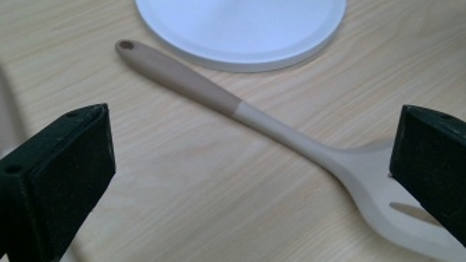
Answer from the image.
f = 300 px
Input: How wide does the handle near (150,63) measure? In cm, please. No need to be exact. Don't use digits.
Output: two centimetres
